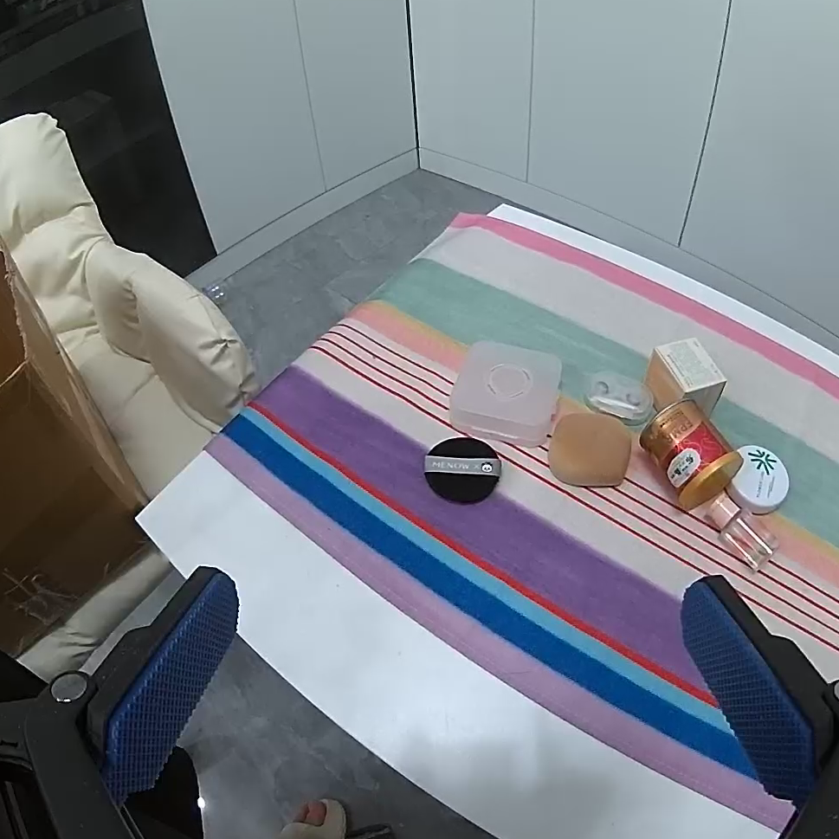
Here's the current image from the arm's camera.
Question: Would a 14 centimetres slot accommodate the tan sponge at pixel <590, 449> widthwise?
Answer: Yes

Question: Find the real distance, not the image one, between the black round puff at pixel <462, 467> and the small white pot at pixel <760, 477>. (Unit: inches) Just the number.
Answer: 9.2

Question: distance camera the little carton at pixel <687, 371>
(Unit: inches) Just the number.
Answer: 15.2

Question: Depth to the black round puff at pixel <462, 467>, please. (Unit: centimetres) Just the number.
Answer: 38.2

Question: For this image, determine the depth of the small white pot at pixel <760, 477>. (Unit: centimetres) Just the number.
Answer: 36.6

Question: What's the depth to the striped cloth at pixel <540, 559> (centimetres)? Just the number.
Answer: 35.4

